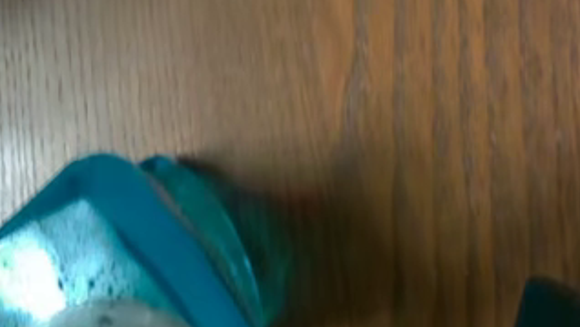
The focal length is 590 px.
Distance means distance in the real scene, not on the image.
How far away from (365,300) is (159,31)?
0.124 meters

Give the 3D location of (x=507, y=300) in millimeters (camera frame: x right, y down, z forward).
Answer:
(76, 48, 228)

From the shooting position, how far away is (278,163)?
22.0cm

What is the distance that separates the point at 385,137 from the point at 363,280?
5.2 centimetres

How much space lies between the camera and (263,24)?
220mm

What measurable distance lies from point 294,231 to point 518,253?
80 mm

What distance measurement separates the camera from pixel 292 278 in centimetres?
22.1

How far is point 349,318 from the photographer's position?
22.3cm

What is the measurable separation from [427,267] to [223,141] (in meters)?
0.087

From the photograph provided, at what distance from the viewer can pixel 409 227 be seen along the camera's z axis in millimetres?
225

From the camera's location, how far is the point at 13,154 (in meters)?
0.212

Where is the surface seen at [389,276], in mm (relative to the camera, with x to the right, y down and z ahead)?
(35, 41, 224)

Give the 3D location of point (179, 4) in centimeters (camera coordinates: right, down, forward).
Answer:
(-4.2, -6.0, 21.7)

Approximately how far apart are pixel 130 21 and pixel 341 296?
0.128 metres

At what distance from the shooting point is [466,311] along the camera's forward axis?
0.227 metres

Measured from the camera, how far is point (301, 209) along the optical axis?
22.1 centimetres

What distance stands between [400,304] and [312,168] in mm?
58

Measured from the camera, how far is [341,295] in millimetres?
223
